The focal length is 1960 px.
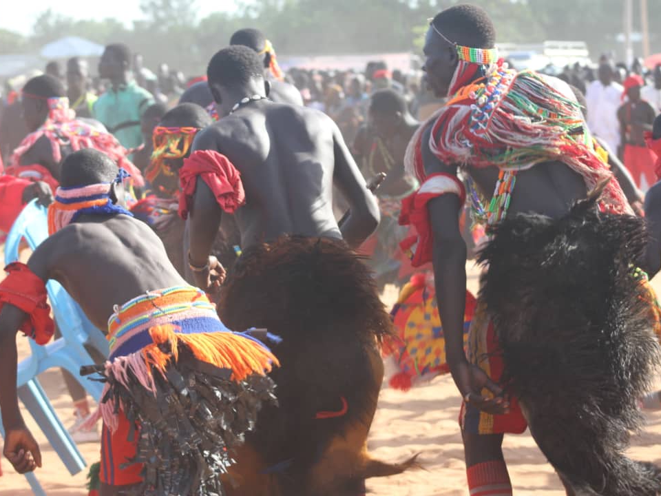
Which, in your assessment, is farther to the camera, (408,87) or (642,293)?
(408,87)

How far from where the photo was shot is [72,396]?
1304 cm

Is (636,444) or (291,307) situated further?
(636,444)

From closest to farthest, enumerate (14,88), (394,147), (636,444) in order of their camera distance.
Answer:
1. (636,444)
2. (394,147)
3. (14,88)

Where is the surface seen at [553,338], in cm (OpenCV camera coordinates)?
(73, 30, 643)

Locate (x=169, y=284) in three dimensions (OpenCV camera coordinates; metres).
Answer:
(-0.58, 0.13, 7.04)

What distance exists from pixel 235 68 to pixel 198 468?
2.92 m

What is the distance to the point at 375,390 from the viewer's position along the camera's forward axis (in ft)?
24.5

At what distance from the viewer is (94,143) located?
44.5 feet

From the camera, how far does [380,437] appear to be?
12.6 m

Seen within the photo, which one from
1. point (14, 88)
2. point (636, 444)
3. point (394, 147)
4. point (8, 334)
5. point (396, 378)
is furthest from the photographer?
point (14, 88)

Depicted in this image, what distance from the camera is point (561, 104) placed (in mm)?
7106

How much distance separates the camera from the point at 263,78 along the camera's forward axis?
908 centimetres

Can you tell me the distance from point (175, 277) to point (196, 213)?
39.1 inches

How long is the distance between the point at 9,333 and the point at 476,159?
1782 millimetres

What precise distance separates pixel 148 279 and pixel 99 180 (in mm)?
542

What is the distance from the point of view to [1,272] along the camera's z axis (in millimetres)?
24493

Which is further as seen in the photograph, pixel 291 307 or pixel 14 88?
pixel 14 88

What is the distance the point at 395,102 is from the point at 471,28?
9.15 meters

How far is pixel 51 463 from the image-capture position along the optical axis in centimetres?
1200

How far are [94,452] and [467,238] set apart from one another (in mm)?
5807

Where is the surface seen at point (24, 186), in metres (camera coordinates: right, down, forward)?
(-1.51, -0.30, 9.67)

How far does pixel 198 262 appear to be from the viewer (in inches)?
332
